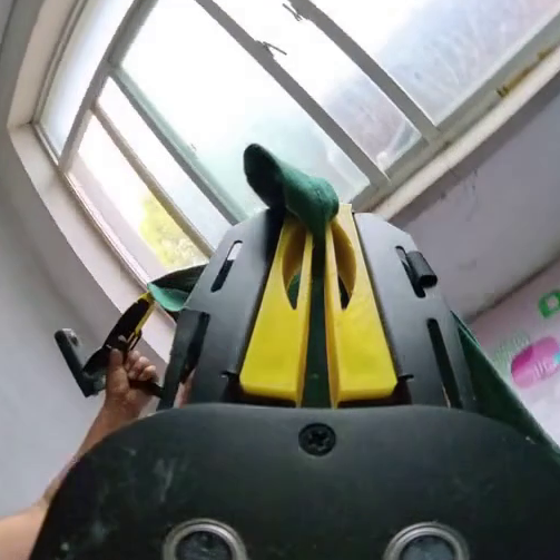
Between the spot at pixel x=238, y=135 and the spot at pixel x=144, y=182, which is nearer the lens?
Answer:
spot at pixel x=238, y=135
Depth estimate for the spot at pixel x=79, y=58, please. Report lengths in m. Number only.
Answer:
1.45
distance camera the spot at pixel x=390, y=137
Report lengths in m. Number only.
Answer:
1.08
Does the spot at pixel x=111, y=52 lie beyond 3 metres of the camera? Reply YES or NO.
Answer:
NO.
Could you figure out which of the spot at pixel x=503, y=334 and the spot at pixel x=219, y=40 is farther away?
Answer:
spot at pixel x=219, y=40
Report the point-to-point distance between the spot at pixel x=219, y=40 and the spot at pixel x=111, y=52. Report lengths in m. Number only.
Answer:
0.71
